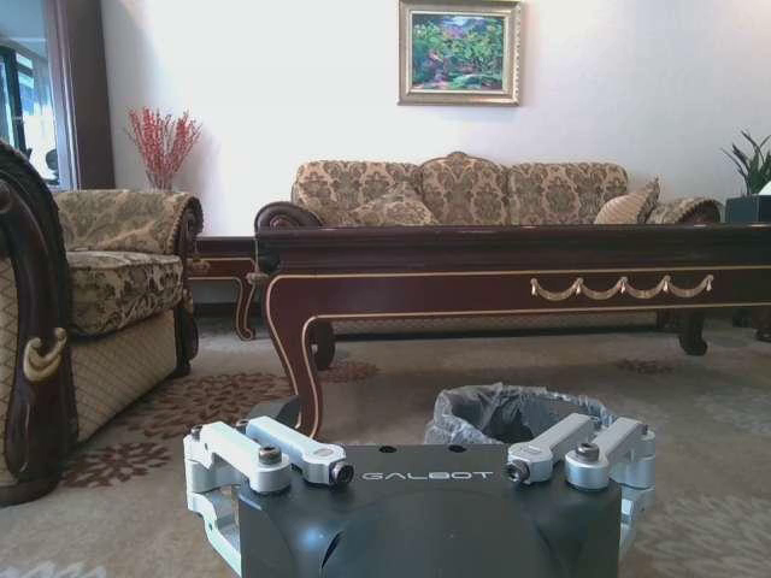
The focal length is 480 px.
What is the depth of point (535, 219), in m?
2.792
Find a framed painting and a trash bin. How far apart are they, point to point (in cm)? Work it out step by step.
Framed painting: pixel (459, 45), depth ~ 302.8 cm
Trash bin: pixel (499, 420), depth ~ 69.9 cm
Gap in the image plane ~ 181.8 cm
Depth gap = 302.8 - 69.9 = 232.9 cm
Total distance = sqrt(gap in the image plane**2 + depth gap**2) = sqrt(181.8**2 + 232.9**2) = 295.5 cm
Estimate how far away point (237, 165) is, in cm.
302.0
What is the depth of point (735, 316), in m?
2.541
